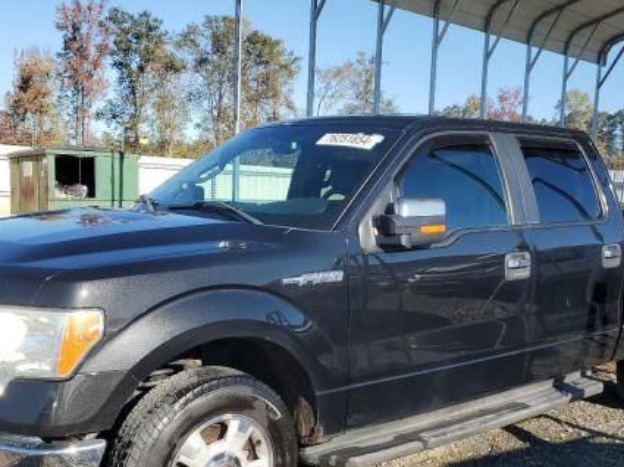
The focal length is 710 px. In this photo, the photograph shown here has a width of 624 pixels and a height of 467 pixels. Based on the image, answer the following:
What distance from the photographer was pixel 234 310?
2856mm

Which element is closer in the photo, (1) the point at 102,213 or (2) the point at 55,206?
(1) the point at 102,213

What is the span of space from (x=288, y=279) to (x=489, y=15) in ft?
66.3

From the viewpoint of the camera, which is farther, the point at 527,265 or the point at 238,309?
the point at 527,265

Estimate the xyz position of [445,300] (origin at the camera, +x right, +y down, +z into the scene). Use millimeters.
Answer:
(675, 339, 3609)

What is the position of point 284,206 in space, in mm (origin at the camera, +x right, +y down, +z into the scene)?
(-141, -134, 3609)

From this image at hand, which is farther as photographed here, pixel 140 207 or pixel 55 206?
pixel 55 206

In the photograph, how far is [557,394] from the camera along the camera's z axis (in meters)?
4.26

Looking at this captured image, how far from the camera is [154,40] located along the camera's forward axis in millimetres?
36048

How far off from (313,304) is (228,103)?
34087mm

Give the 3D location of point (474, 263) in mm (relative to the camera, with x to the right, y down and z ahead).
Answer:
(851, 160, 3748)

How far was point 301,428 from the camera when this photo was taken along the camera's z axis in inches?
128

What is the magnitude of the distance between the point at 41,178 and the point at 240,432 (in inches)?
493

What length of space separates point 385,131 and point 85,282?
1.84 meters

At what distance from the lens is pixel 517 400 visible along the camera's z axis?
408 cm

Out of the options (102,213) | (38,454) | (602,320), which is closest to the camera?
(38,454)

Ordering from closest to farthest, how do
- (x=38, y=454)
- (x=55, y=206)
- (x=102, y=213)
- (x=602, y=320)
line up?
(x=38, y=454) → (x=102, y=213) → (x=602, y=320) → (x=55, y=206)

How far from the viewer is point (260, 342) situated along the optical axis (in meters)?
3.01

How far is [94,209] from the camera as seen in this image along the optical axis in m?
3.90

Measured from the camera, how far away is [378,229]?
336 centimetres

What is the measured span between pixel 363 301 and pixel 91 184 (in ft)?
41.0

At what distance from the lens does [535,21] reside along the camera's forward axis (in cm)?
2225

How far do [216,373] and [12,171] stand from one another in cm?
1456
